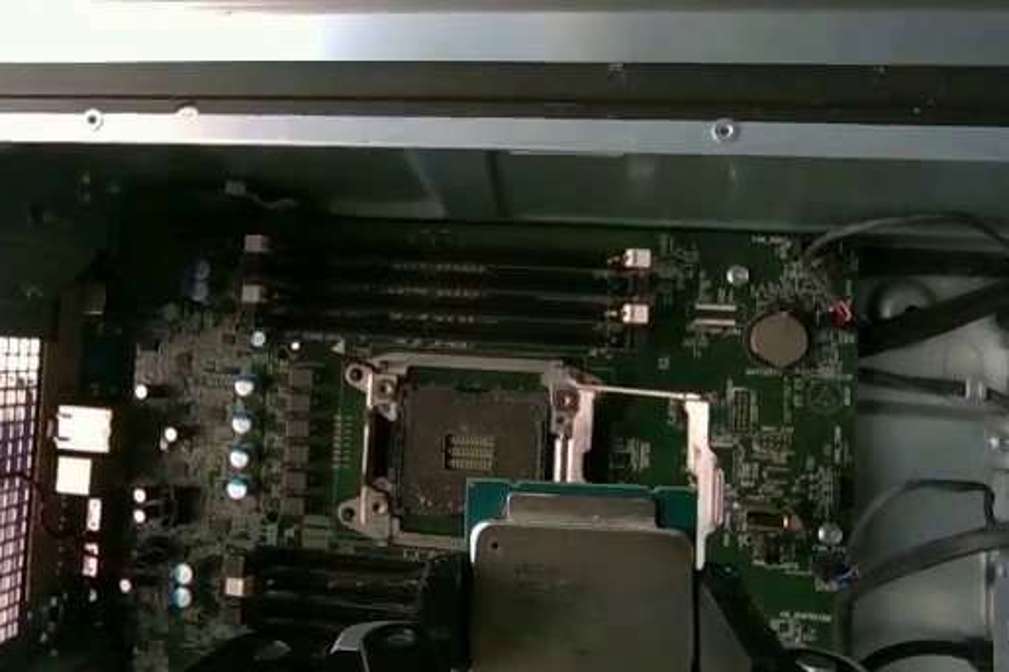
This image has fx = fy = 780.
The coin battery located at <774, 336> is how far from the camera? Depth: 28.3 cm.
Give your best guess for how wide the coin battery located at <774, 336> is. Just about 2.0 cm.
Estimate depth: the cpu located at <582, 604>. Somewhere near 14.8 cm.
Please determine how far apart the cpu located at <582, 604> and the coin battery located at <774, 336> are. Close to 17.4 cm.
